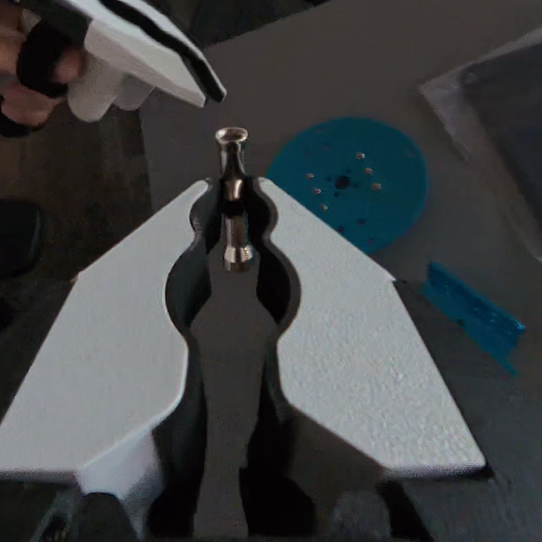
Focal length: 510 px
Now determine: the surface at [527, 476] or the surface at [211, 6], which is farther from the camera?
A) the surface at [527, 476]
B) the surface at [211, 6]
B) the surface at [211, 6]
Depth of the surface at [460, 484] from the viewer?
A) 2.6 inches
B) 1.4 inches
A) 2.6 inches
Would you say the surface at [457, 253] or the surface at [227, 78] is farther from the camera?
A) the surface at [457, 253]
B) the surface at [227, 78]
B) the surface at [227, 78]
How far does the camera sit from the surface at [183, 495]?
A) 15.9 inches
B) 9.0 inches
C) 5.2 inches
B) 9.0 inches
